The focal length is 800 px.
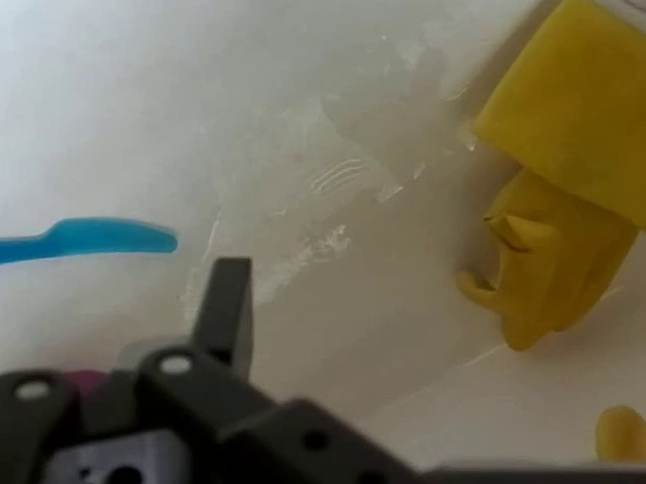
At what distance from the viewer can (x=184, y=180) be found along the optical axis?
47.1cm

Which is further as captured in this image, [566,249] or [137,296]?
[137,296]

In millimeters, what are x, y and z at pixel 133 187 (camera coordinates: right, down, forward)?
(-113, -33, 473)

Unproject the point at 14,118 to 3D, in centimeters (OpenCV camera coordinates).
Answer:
(-17.7, -7.1, 45.0)

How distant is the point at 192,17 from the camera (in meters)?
0.42

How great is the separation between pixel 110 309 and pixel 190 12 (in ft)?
0.66

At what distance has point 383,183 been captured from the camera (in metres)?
0.47

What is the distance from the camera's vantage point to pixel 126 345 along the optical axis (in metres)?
0.52

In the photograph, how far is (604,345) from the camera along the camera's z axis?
511 millimetres

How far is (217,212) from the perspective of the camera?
0.48m

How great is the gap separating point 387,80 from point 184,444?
36.1 cm

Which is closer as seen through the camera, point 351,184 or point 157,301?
point 351,184

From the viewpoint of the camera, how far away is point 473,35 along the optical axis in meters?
0.43

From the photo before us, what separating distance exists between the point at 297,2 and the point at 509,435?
312 mm

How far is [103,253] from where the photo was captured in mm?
492

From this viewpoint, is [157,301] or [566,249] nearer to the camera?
[566,249]

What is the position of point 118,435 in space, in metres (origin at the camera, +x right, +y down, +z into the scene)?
(-0.029, 0.027, 0.112)

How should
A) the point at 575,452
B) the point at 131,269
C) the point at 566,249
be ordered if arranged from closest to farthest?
the point at 566,249 → the point at 131,269 → the point at 575,452

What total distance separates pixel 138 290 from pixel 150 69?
145mm

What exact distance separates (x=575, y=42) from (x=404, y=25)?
0.09 m

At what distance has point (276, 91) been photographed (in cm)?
44.6

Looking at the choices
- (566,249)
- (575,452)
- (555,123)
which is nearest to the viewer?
(555,123)

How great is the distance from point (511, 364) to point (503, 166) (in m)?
0.13
